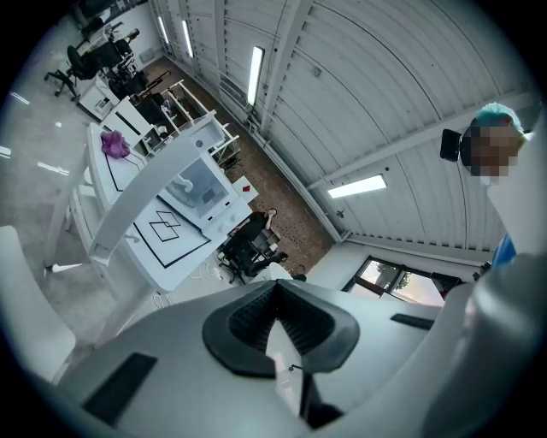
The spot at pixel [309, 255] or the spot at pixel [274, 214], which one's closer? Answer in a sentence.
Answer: The spot at pixel [274, 214] sits closer.
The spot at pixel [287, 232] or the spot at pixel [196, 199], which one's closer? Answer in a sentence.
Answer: The spot at pixel [196, 199] sits closer.
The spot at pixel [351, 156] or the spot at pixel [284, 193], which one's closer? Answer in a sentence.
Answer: The spot at pixel [351, 156] sits closer.
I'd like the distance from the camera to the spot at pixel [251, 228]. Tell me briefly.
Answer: Somewhere near 266 centimeters.
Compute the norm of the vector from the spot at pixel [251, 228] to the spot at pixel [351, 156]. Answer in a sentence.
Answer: They're about 228 centimeters apart.
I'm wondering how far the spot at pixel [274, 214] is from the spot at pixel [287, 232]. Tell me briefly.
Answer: About 89 centimeters, straight-line.
